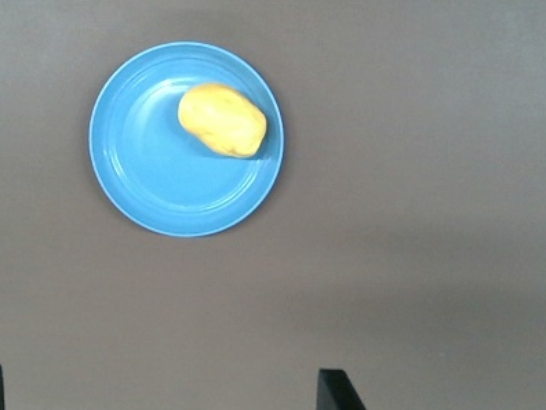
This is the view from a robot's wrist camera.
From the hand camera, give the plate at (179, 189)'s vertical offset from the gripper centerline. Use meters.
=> Target offset 0.006 m up.
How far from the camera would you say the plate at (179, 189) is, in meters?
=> Close to 0.572 m.
